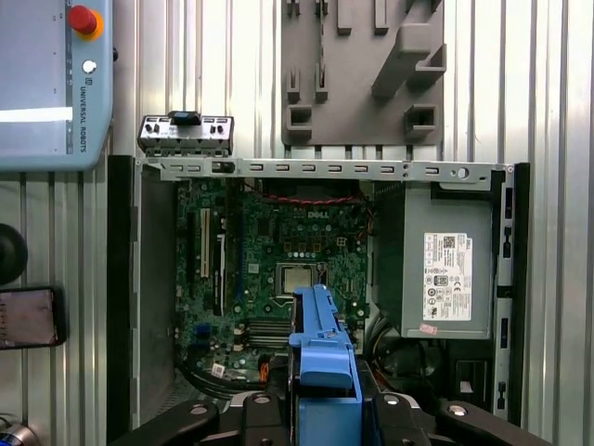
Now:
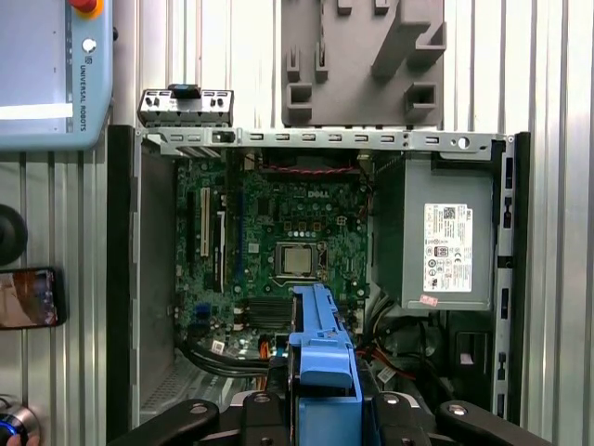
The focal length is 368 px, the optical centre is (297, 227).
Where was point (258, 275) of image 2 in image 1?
[258, 295]
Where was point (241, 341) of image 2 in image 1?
[241, 361]
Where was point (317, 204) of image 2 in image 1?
[317, 225]
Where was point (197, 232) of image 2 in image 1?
[197, 253]
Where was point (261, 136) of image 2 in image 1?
[260, 166]
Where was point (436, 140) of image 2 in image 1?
[436, 171]
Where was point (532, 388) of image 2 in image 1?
[531, 408]
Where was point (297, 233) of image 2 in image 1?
[297, 254]
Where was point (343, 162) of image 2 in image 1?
[343, 190]
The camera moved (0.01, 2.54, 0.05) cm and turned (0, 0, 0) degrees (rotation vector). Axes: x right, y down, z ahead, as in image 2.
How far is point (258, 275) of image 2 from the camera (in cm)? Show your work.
Match in image 1: (258, 295)
Lens distortion: small
Without the rotation = (258, 295) rotated by (0, 0, 0) degrees = (258, 295)
Parallax in y = 295 − 275 = 20 px
Pixels from centre = 295 − 227 = 68 px
Depth = (focal length × move down − pixels from centre × move ahead) ÷ parallax = (368 × 2.54 − 68 × 0.05) ÷ 20 = (934.72 − 3.4) ÷ 20 = 931.32 ÷ 20 = 46.6 cm
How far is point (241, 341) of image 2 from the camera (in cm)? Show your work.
Match in image 1: (241, 361)
Lens distortion: small
Without the rotation = (241, 361) rotated by (0, 0, 0) degrees = (241, 361)
Parallax in y = 361 − 341 = 20 px
Pixels from centre = 361 − 227 = 134 px
Depth = (focal length × move down − pixels from centre × move ahead) ÷ parallax = (368 × 2.54 − 134 × 0.05) ÷ 20 = (934.72 − 6.7) ÷ 20 = 928.02 ÷ 20 = 46.4 cm
